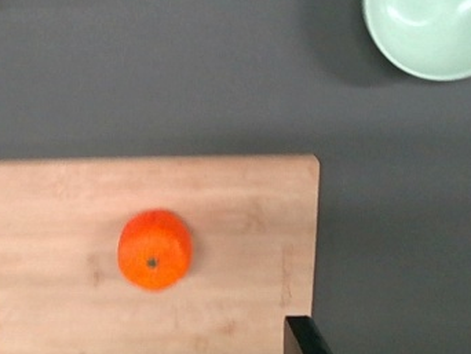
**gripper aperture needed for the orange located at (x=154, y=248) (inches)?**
around 2.6 inches

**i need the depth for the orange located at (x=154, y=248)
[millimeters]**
around 455 millimeters

